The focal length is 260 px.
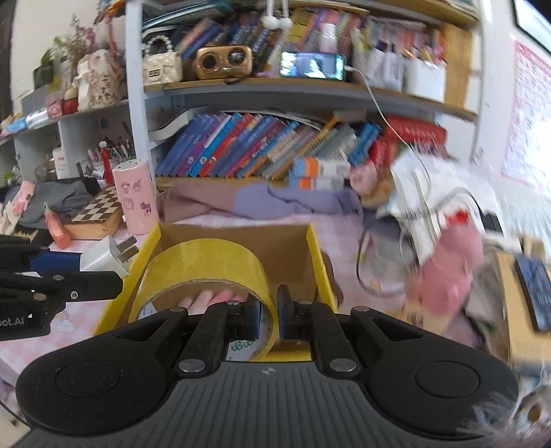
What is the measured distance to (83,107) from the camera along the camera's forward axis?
513 mm

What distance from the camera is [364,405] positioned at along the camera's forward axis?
43 millimetres

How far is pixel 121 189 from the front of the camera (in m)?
0.492

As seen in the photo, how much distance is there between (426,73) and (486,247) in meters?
0.416

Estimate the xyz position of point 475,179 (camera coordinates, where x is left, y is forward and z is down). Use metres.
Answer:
(-0.526, 0.486, -0.127)

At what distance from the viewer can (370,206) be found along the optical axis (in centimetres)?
59.3

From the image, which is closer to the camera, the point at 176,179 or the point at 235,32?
the point at 235,32

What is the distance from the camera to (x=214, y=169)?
0.726 meters

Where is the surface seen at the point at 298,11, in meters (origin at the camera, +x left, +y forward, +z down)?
(-0.077, 0.473, -0.550)

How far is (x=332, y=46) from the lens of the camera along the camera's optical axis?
0.490 metres

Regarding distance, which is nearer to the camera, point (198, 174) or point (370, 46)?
point (370, 46)

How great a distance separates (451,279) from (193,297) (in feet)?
1.201

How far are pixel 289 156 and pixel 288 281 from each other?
389mm

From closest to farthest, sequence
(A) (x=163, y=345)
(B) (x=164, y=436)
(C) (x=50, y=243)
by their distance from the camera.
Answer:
(B) (x=164, y=436), (A) (x=163, y=345), (C) (x=50, y=243)

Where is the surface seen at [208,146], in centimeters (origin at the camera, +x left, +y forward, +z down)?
(16.6, 69.4, -23.6)

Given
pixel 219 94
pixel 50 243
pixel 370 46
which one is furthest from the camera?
pixel 219 94

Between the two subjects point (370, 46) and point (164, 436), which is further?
point (370, 46)

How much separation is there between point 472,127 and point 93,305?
0.992m

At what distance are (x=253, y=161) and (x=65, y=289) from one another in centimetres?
64.8

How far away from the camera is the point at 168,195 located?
62.2 cm

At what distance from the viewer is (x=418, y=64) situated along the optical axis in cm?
43.2

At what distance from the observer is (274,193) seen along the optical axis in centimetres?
62.2

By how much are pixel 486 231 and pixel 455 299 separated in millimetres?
257
